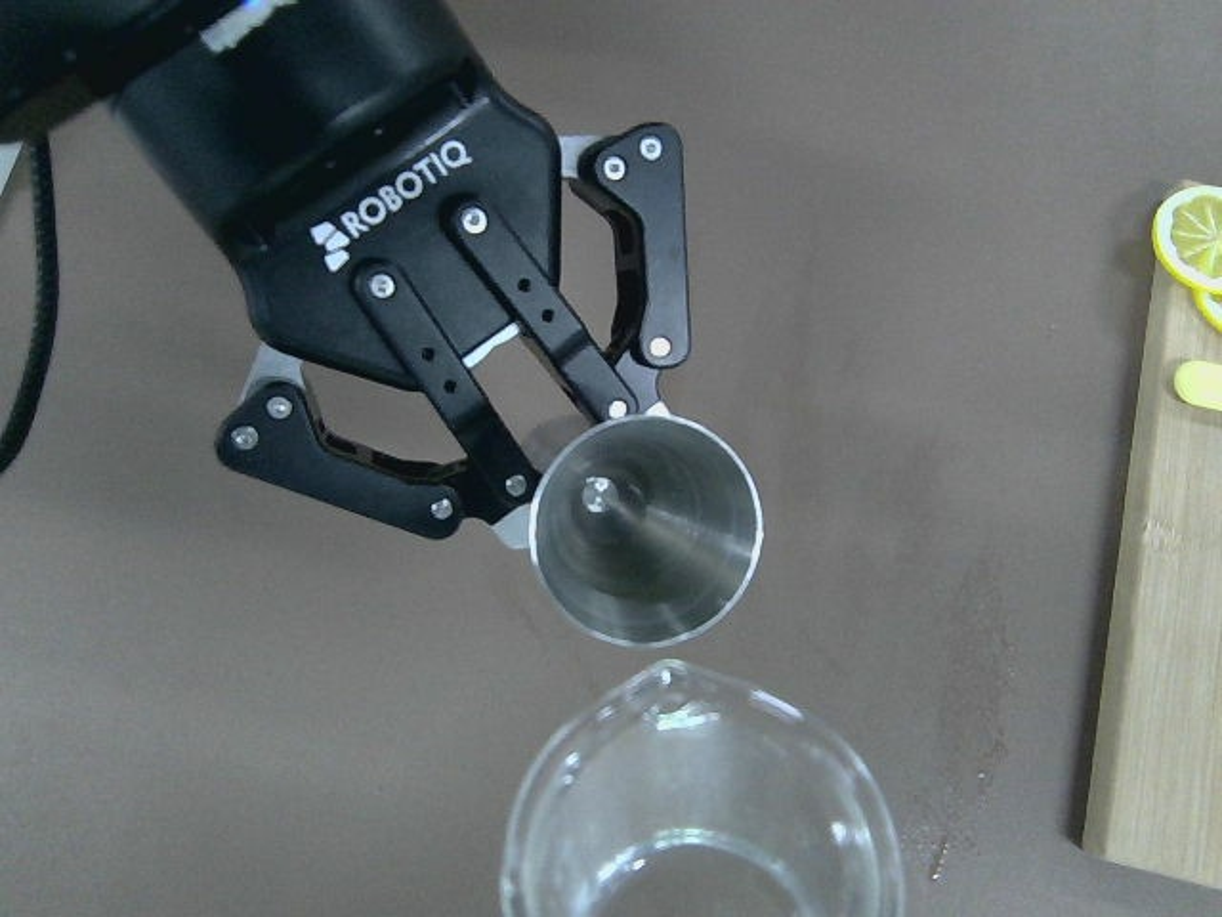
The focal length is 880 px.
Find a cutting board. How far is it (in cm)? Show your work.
Position in the image: (1156, 778)
Opposite edges: (1152, 289), (1152, 870)
Size in pixels = 870 − 289 = 581 px
True size ≈ 27.0 cm
Depth = focal length × true size ÷ size in pixels = 880 × 27.0 ÷ 581 = 40.9 cm
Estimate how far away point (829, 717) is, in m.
0.398
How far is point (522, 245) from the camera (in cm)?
20.0
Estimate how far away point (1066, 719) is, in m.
0.400
